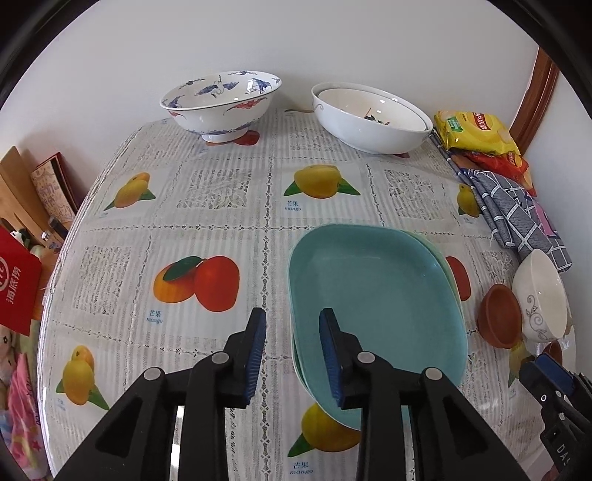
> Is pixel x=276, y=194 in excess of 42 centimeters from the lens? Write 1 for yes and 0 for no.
0
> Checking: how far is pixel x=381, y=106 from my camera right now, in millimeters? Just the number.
329
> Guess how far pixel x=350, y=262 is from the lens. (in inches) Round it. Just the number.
7
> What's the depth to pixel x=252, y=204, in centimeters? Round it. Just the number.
23
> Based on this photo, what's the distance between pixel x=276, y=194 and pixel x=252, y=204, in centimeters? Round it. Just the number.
3
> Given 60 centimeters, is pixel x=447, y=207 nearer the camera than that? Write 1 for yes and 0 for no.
1
